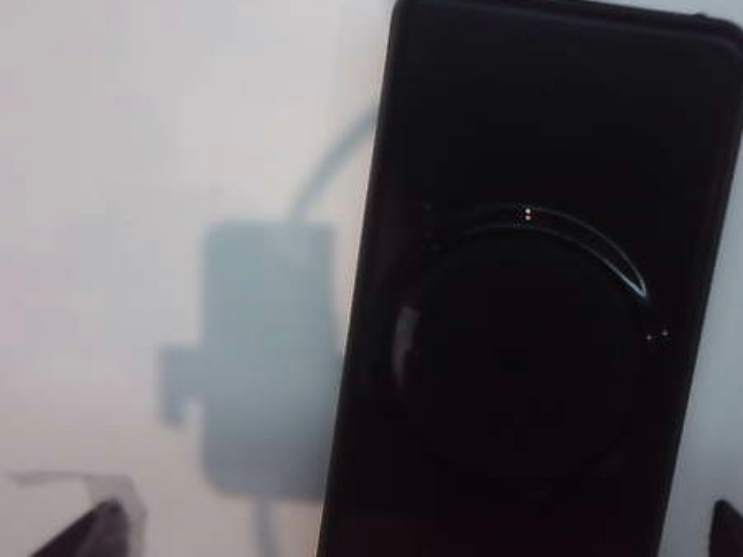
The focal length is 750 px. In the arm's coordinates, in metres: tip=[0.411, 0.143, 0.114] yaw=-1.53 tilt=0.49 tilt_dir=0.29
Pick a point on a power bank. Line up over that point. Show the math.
Power bank: at (541, 294)
Going straight down, the gripper lands at: (479, 389)
Offset right in the image ≈ 0.012 m
Offset up in the image ≈ 0.020 m
Image right, in the arm's axes = (cos(yaw), sin(yaw)) = (cos(-1.53), sin(-1.53)) = (0.041, -0.999)
Image up, in the arm's axes = (-sin(yaw), cos(yaw)) = (0.999, 0.041)
Move = offset right · image right + offset up · image up = 0.012 · (0.041, -0.999) + 0.020 · (0.999, 0.041) = (0.020, -0.011) m
Target = tip + move = (0.411, 0.143) + (0.020, -0.011) = (0.431, 0.132) m
Length of the move = √(0.020² + (-0.011)²) = 0.023 m
Lined up before the move (within 0.02 m)? 0.023 ≥ 0.02, so no
